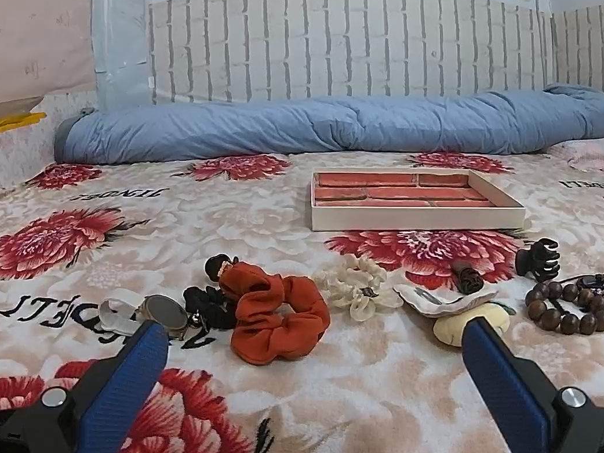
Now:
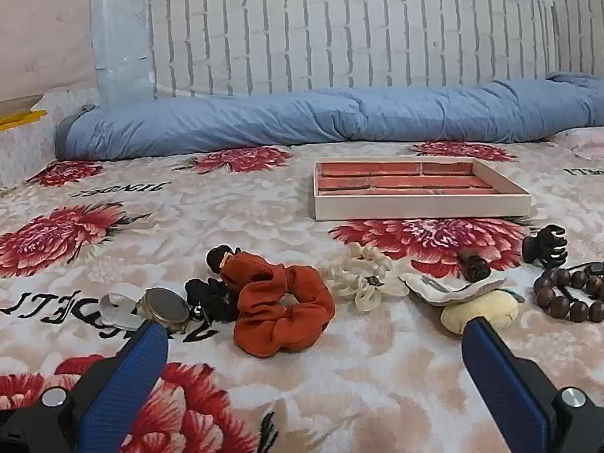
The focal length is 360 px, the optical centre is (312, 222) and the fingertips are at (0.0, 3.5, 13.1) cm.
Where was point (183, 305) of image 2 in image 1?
[181, 312]
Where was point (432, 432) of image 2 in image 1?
[423, 439]
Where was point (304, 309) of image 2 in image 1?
[300, 319]
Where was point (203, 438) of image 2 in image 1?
[201, 442]
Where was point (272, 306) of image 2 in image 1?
[269, 315]
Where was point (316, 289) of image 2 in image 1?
[312, 299]
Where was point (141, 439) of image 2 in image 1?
[140, 443]
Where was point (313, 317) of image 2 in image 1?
[309, 327]
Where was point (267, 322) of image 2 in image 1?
[264, 331]
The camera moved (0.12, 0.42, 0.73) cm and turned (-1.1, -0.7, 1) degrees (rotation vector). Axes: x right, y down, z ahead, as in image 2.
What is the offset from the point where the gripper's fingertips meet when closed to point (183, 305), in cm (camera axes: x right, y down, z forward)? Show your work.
Same point in image 1: (181, 312)
Lens distortion: small
Without the rotation = (181, 312) rotated by (1.1, 0.7, -1) degrees = (188, 307)
Parallax in x = 188 − 183 = 5 px, too small to triangulate
Depth by eye ≈ 29.9 cm
Right of the camera ≈ -11.5 cm
Down from the camera ≈ 7.4 cm
From the fingertips = (right, down, depth) − fingertips = (-11.5, 7.4, 29.9) − (0.0, 3.5, 13.1) = (-11.5, 3.9, 16.8) cm
Would the fingertips close on that exact spot? no
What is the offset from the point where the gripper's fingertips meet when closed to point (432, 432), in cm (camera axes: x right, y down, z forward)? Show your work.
Same point in image 1: (423, 439)
Lens distortion: too large to triangulate
Depth by eye ≈ 17.2 cm
Right of the camera ≈ 6.9 cm
Down from the camera ≈ 12.0 cm
From the fingertips = (right, down, depth) − fingertips = (6.9, 12.0, 17.2) − (0.0, 3.5, 13.1) = (6.9, 8.5, 4.1) cm
Would the fingertips close on that exact spot? no
